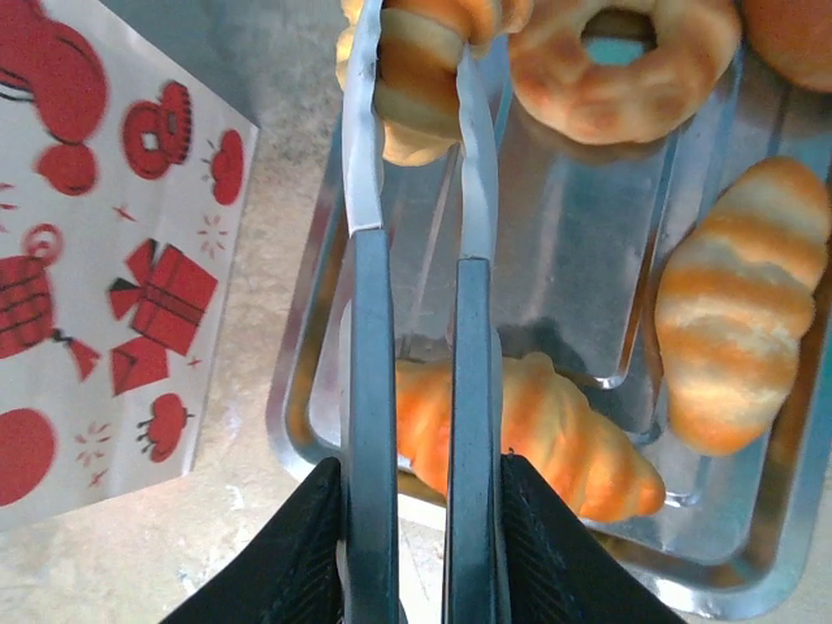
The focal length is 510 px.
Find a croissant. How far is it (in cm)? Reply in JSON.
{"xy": [735, 304], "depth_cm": 20.4}
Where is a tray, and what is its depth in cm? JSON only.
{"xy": [593, 217], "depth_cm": 25.7}
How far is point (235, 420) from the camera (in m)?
0.292
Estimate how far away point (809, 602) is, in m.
0.221
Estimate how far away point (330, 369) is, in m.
0.280
